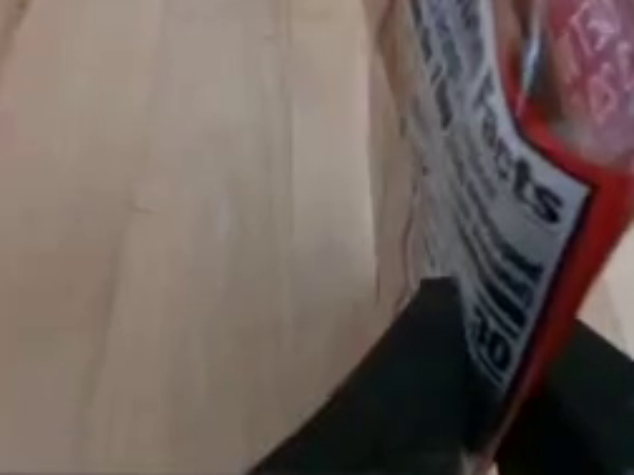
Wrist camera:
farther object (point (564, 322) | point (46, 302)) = point (46, 302)
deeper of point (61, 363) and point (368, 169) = point (368, 169)
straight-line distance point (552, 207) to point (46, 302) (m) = 0.168
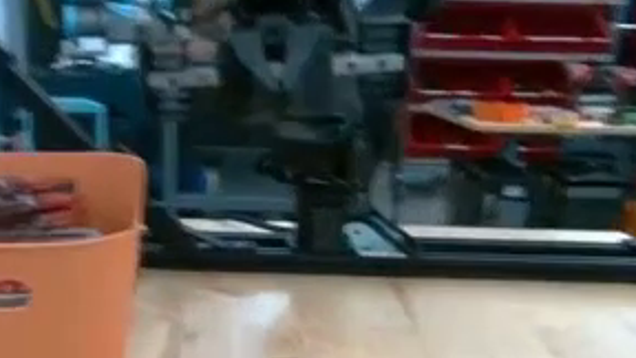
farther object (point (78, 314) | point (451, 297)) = point (451, 297)
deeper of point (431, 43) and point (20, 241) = point (431, 43)
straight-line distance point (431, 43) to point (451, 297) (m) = 3.400
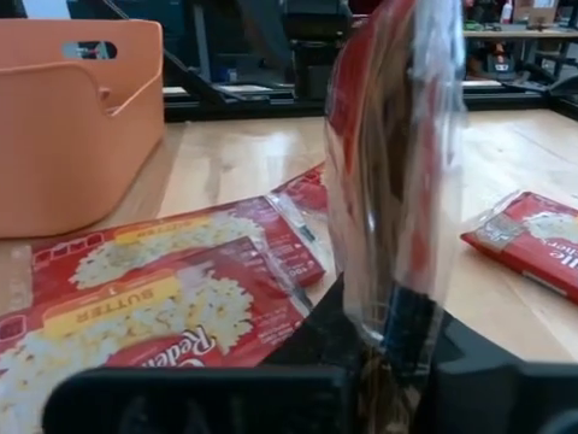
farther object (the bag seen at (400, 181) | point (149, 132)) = point (149, 132)
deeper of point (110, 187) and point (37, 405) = point (110, 187)
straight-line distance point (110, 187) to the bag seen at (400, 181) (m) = 0.286
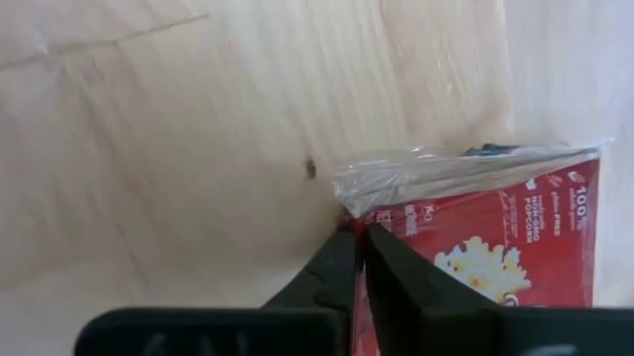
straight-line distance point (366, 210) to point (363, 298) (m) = 0.026
